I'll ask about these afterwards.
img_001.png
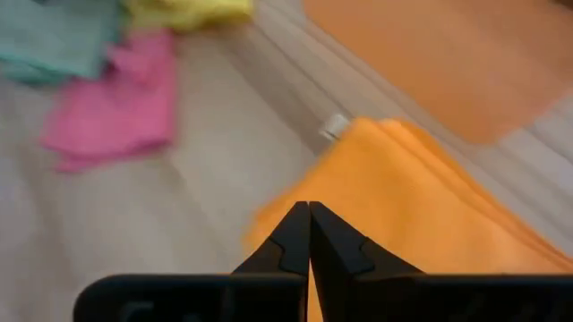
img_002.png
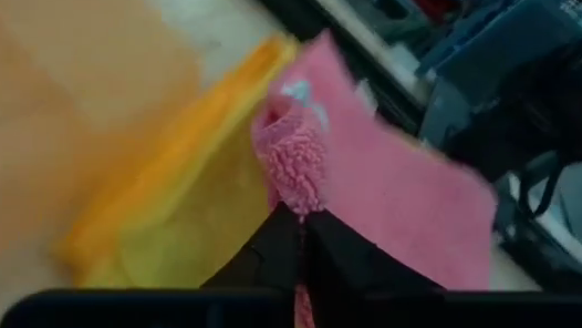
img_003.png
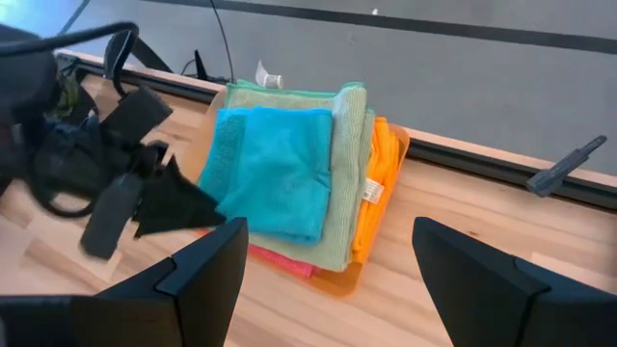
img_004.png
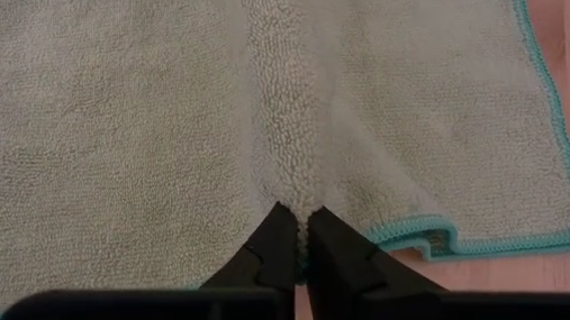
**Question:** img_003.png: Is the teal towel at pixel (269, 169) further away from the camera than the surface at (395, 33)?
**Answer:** No.

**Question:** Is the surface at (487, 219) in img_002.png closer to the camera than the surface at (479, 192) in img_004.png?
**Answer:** No.

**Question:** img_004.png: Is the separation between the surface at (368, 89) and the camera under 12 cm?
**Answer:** No.

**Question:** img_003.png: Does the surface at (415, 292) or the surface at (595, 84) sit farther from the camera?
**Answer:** The surface at (595, 84).

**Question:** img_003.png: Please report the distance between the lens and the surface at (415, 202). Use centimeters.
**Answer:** 36.8 cm.

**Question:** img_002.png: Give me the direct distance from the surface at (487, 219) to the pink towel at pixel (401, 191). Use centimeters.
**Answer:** 6.2 cm.

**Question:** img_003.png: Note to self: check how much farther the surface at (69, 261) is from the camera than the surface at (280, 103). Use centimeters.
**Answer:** 9.1 cm.

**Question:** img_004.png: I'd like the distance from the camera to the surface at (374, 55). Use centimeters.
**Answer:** 18.7 cm.

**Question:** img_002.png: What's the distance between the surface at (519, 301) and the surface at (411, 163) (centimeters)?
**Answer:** 18.7 cm.

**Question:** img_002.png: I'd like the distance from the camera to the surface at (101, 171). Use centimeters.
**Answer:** 15.8 cm.

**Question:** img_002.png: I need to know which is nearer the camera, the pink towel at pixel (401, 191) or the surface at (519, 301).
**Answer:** The surface at (519, 301).

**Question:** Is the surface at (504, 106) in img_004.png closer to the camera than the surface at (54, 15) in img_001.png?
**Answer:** Yes.

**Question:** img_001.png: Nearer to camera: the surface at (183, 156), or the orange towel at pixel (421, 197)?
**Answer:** The orange towel at pixel (421, 197).

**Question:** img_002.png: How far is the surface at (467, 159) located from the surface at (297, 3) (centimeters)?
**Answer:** 22.1 cm.

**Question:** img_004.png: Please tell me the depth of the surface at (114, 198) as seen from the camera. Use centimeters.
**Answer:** 15.3 cm.

